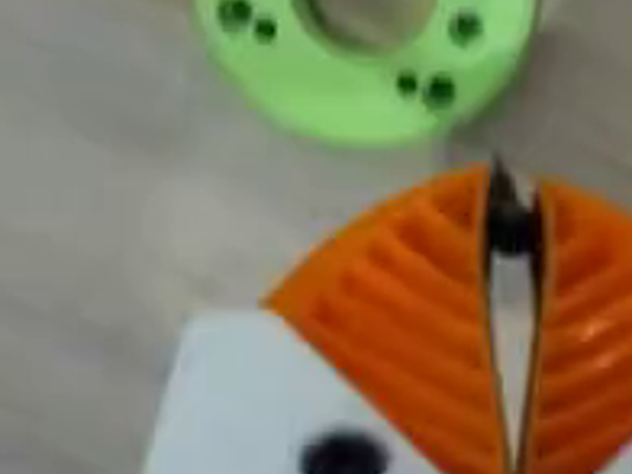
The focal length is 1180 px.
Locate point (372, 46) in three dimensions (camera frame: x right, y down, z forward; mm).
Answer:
(15, -52, 318)

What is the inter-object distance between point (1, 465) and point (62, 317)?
5.6cm

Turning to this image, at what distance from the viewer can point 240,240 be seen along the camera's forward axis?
13.98 inches

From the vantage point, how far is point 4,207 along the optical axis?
362 mm

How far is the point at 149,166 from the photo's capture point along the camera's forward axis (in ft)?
1.150

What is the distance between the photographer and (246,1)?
318 mm

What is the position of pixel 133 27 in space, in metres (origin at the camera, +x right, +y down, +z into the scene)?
(-0.050, -0.059, 0.336)

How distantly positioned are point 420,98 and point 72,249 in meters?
0.118

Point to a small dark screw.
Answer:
(514,224)

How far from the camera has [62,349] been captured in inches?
14.81

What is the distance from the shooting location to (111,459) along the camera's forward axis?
0.388 meters

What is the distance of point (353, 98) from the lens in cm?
31.5

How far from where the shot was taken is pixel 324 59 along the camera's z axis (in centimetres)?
31.2

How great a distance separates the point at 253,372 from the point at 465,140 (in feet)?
0.622

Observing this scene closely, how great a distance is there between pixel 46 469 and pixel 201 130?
4.88 inches
